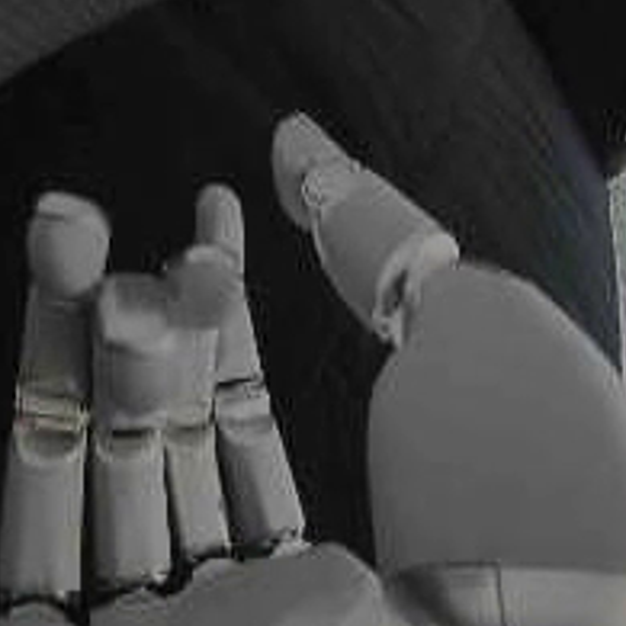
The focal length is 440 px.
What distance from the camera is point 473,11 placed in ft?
5.411

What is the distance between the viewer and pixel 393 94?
1.217 metres

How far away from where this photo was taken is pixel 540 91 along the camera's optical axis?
1957mm

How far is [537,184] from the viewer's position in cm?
170.7

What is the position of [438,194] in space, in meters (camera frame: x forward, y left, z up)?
(1.267, -0.381, 0.288)

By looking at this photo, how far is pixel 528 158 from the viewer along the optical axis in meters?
1.690

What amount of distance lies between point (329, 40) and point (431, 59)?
0.472 metres

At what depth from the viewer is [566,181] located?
1.935 metres

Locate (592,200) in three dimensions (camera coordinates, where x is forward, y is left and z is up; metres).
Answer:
(2.160, -1.608, 0.510)

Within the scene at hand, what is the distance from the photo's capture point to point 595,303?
1909 mm

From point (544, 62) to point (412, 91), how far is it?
143.6 centimetres

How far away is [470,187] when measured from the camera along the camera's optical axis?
54.14 inches

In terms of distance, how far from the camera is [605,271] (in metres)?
2.089

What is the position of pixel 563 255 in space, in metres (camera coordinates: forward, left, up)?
(1.750, -1.124, 0.203)
